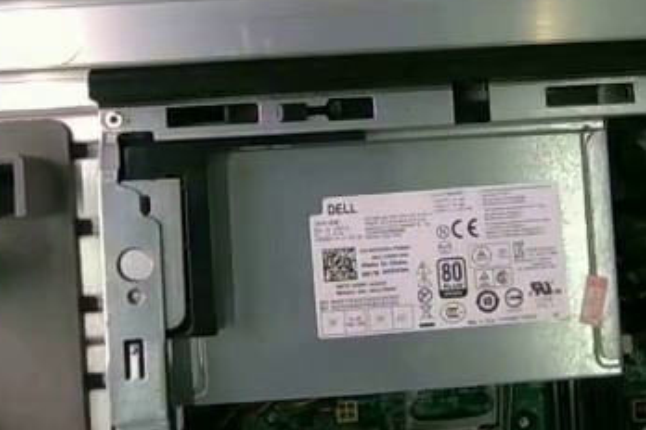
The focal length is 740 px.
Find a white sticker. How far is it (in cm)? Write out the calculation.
Pixel: (437, 258)
Edges: (315, 270), (561, 250)
Apparent size = √((561 - 315)² + (270 - 250)²) = 247 px
True size ≈ 7.6 cm
Depth = focal length · true size / apparent size = 740 · 7.6 / 247 = 22.8 cm
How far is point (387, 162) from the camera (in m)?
0.223
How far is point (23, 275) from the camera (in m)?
0.372
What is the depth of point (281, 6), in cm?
38.4
